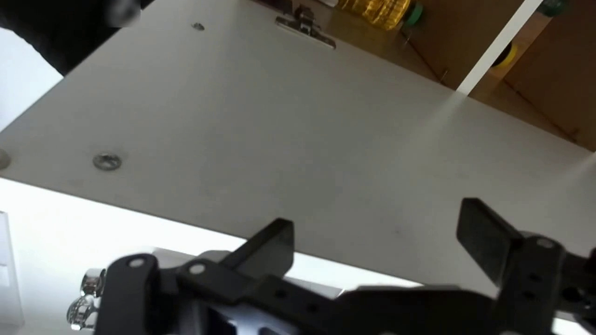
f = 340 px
In the comparison between the point at (325, 313) and the point at (78, 61), the closer to the camera is the point at (325, 313).
The direct distance between the point at (397, 22) and the point at (325, 313) works out to 22.4 in.
With the point at (490, 36) set to zero depth, the point at (516, 57) sits at 10.7 in.
From the lens, the point at (397, 22) is about 21.8 in away.
